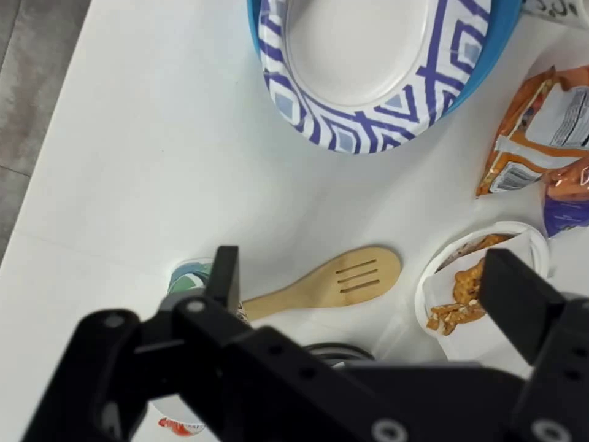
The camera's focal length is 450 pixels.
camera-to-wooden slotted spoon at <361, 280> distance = 44.1 cm
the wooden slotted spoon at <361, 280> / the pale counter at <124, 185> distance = 23.5 cm
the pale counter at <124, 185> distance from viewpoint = 34.7 cm
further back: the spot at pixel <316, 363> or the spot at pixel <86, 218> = the spot at pixel <86, 218>
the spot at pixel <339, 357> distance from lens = 46.5 cm
